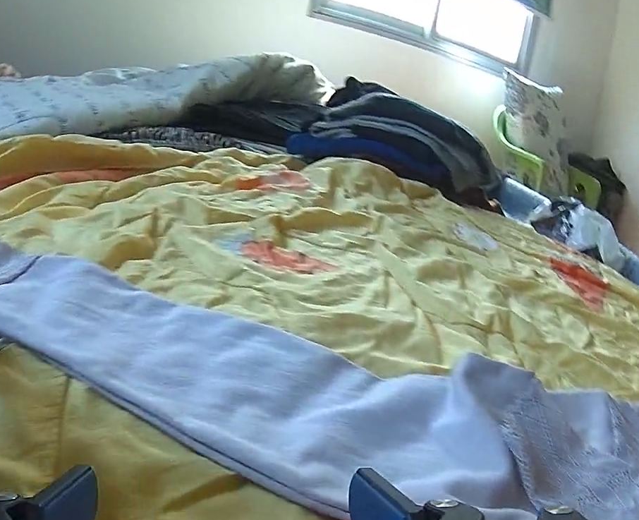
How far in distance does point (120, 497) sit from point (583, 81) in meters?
3.050

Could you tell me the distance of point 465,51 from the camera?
2320mm

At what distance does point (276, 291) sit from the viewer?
1.145ft

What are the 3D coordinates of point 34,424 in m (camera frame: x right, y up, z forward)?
(-0.119, -0.067, 0.191)

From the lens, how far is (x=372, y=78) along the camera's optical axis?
2.245m

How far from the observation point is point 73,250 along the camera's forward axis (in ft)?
1.111

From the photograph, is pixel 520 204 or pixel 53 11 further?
pixel 53 11

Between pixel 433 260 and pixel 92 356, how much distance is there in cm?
31.2

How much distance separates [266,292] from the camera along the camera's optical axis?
1.143 feet

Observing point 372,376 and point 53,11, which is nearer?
point 372,376

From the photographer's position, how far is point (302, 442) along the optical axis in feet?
0.712

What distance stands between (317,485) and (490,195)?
2.622 ft

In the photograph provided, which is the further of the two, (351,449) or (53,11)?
(53,11)

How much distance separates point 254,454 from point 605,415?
8.94 inches

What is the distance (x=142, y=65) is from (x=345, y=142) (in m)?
1.467

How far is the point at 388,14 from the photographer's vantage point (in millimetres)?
2168

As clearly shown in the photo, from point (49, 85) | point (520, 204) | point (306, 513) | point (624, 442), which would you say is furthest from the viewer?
point (520, 204)

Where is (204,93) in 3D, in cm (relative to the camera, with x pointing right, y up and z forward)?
(-22.4, 34.9, 103.5)

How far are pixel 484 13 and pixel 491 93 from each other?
405 mm

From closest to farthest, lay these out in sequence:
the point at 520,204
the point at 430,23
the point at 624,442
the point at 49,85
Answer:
the point at 624,442 < the point at 49,85 < the point at 520,204 < the point at 430,23

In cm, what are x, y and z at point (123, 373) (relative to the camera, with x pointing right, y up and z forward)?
(-9.1, -5.2, 22.9)

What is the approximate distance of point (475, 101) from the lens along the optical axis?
242.4 cm

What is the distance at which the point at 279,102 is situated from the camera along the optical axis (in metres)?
1.192
